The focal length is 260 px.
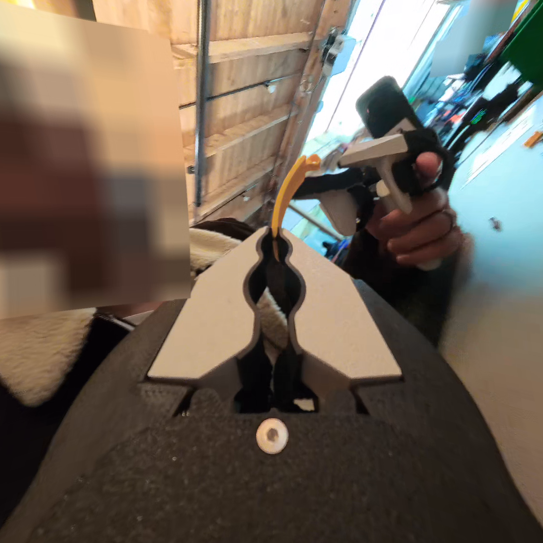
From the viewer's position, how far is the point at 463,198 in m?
0.446

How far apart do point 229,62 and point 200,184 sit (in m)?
1.663

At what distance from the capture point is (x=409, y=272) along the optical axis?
0.349m

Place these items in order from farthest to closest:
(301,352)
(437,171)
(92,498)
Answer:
1. (437,171)
2. (301,352)
3. (92,498)

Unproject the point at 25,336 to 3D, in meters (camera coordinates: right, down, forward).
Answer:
(-0.246, 0.063, 0.272)

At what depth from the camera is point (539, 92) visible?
0.442 m

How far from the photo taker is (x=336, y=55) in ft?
12.566

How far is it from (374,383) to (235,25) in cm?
432.6

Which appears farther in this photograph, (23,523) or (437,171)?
(437,171)

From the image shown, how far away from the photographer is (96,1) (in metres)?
1.942

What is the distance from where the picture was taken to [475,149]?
0.604 m

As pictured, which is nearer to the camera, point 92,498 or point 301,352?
point 92,498

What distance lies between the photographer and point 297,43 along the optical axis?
3784 mm

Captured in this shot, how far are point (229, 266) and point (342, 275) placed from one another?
4.4 cm

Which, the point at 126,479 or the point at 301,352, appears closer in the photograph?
the point at 126,479

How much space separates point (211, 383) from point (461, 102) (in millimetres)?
4125

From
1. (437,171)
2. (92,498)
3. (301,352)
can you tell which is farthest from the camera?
(437,171)

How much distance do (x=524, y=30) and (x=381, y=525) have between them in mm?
549

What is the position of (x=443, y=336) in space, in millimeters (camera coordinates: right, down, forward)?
(157, 58, 236)

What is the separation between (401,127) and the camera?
0.855 ft

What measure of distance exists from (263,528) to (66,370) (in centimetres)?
30.1

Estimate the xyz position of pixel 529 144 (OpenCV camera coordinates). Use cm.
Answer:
(34.6, -17.1, 32.9)

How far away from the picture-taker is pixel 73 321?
282mm
